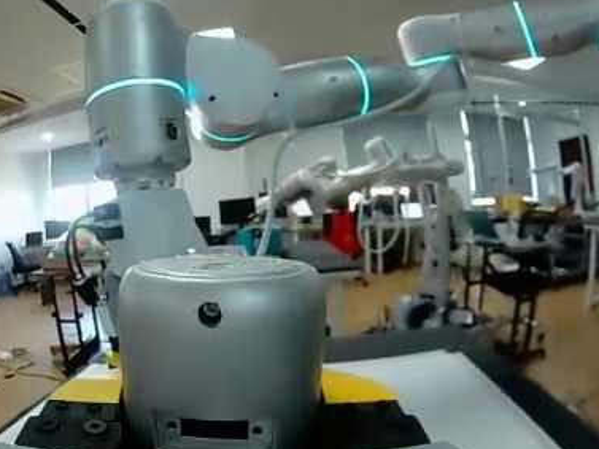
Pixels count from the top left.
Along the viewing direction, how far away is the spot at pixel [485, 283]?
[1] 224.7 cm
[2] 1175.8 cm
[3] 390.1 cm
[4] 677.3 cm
1
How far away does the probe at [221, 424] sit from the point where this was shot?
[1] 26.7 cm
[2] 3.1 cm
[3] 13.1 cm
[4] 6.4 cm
4
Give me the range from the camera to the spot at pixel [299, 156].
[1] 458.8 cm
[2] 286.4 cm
1
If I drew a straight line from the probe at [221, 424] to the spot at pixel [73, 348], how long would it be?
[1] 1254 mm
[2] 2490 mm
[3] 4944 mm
2
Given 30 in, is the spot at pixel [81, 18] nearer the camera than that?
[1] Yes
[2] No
2
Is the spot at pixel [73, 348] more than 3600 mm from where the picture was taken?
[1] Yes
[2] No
2
